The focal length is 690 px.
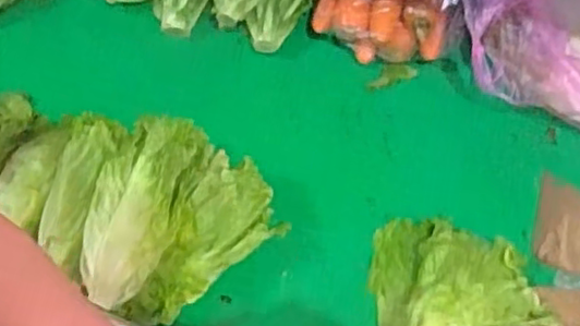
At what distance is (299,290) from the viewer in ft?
2.736

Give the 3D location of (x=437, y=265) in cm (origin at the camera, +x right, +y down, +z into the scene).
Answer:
(16.5, 11.3, 81.8)

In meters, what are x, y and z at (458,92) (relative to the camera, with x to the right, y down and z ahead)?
(0.251, -0.110, 1.061)

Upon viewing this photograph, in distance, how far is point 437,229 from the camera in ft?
2.793

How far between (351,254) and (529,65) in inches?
13.01

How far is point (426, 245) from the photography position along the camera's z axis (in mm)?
838

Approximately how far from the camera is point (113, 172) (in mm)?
736

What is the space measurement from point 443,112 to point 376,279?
37.2 centimetres

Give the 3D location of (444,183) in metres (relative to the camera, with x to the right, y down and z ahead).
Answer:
(0.244, 0.030, 1.144)

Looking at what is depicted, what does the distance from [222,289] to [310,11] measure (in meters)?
0.419

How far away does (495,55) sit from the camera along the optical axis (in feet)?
3.036

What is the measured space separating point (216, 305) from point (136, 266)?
157 mm

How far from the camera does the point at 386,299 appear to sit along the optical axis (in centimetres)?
80.7

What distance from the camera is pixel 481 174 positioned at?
1102 millimetres

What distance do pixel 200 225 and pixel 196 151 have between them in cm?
8.3

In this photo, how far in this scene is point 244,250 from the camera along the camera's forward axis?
78.7 cm

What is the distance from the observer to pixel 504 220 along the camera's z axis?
111.4 cm

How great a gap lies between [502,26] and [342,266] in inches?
14.56
